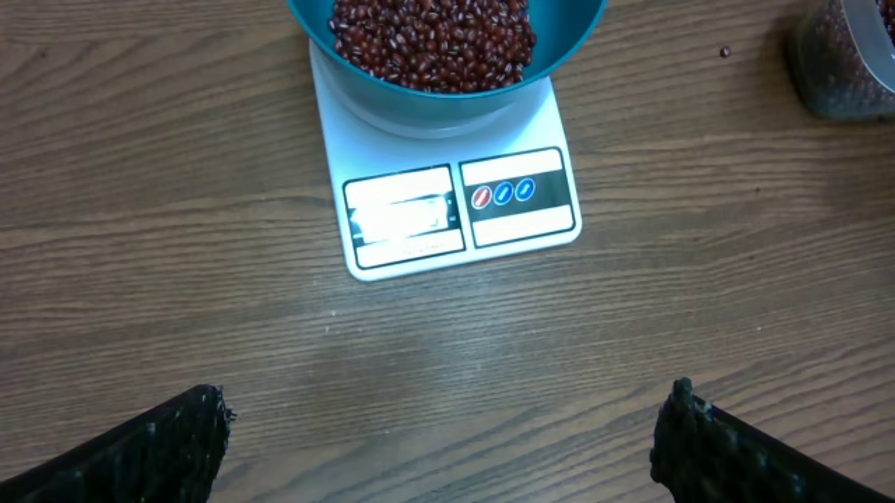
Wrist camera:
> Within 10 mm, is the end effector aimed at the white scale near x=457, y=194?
no
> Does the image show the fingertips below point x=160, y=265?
yes
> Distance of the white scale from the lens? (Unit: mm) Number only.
286
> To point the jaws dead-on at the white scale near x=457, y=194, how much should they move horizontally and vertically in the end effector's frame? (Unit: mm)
5 right, 21 down
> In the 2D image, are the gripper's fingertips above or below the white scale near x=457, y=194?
below
